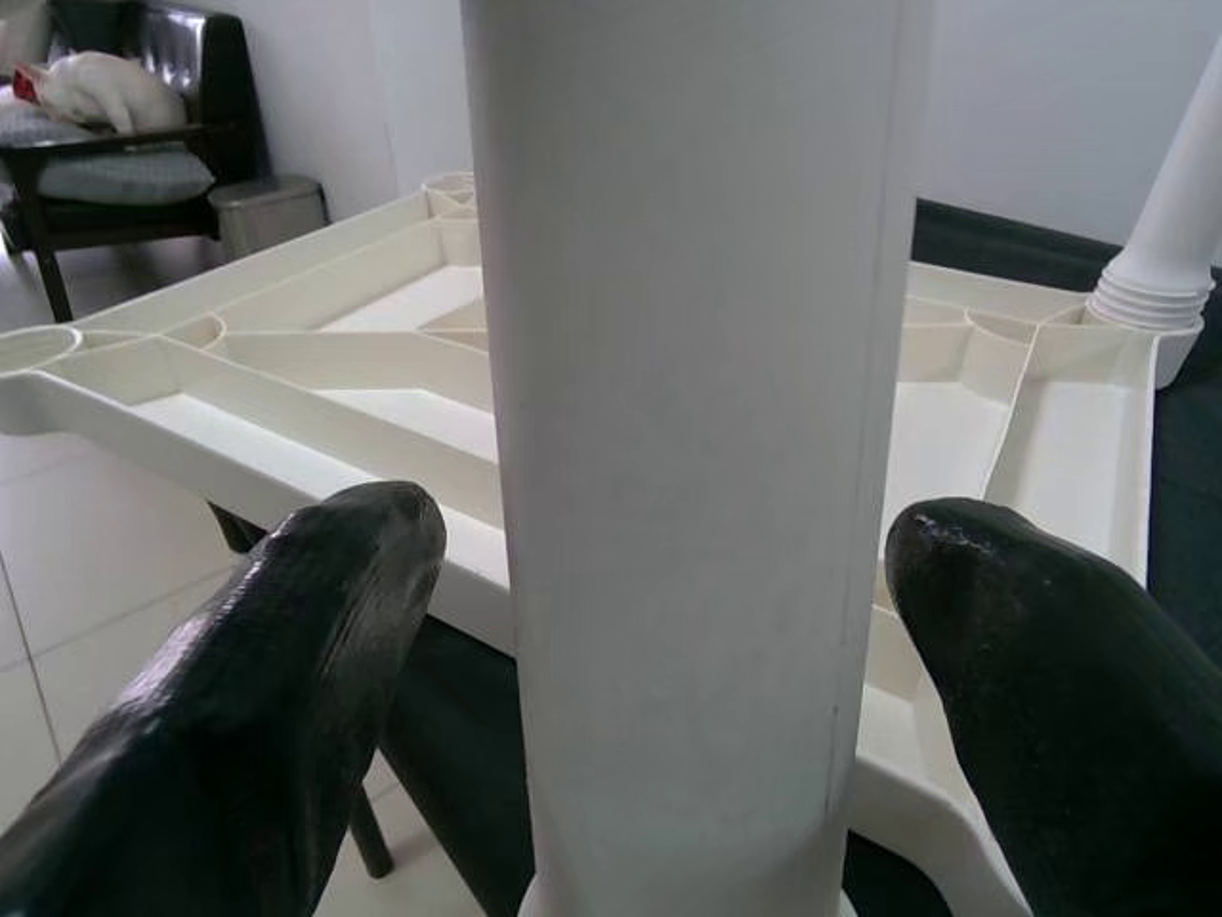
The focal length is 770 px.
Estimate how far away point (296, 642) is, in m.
0.063
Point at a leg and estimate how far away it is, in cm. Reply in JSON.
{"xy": [686, 438], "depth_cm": 6.9}
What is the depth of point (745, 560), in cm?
7.3
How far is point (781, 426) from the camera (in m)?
0.069
